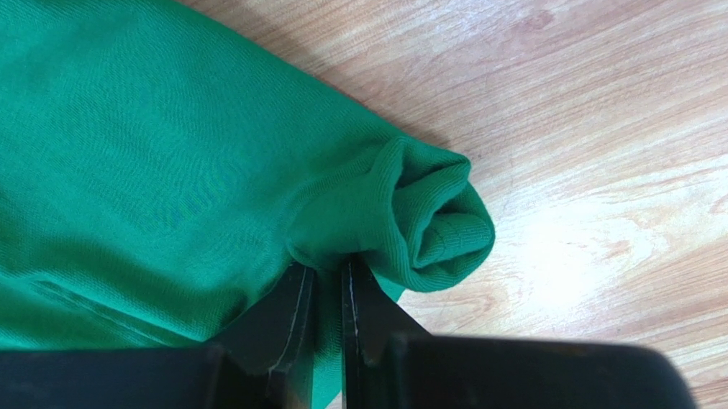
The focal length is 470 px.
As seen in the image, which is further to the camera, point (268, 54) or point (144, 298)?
point (144, 298)

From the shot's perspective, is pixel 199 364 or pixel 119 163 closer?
pixel 199 364

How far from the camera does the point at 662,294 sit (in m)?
0.18

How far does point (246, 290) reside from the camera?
16.0cm

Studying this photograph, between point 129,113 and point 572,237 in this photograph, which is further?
point 572,237

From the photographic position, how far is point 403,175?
0.14 m

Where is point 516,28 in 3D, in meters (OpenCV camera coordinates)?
(0.039, -0.045, 0.122)

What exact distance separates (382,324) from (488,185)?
79 mm

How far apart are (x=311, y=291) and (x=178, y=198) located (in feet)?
0.19

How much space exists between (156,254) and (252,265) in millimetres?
32

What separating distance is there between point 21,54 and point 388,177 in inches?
3.95

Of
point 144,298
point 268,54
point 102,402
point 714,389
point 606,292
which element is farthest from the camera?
point 714,389

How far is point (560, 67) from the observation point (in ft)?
0.42

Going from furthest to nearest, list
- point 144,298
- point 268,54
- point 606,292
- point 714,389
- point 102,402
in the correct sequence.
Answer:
point 714,389
point 606,292
point 144,298
point 268,54
point 102,402

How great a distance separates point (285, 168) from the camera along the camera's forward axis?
13.6 cm

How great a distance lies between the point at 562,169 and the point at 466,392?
130 mm

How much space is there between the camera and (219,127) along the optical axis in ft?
0.41

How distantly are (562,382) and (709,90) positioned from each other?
0.14 meters

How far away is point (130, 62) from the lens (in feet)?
0.38

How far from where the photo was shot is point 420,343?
1.36 inches

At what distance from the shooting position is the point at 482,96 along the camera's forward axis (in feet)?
0.43

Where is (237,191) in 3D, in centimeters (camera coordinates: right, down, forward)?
(-3.9, -0.4, 13.8)

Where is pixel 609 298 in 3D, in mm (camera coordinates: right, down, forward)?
(93, 36, 184)
